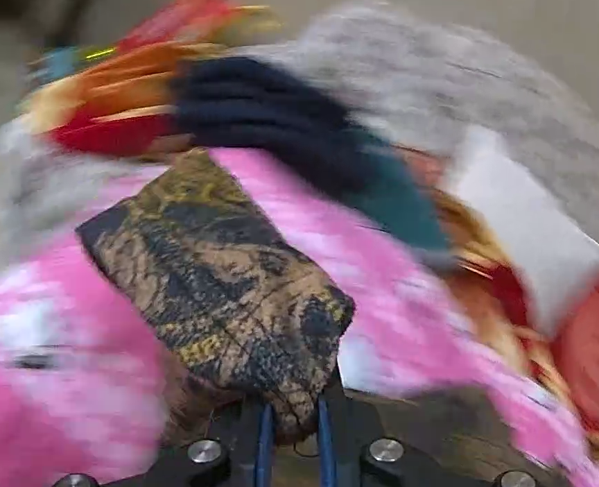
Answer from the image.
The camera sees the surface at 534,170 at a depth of 80.7 cm.
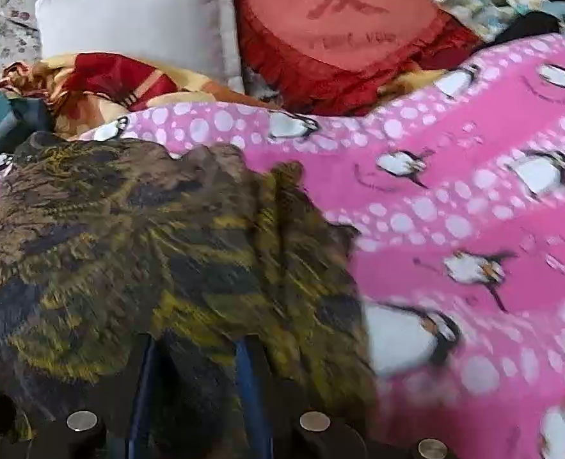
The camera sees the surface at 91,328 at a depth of 12.3 cm.
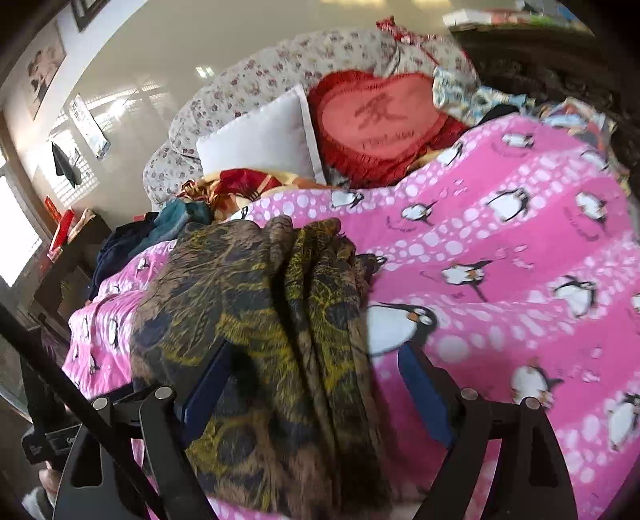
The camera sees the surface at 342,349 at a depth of 12.5 cm.
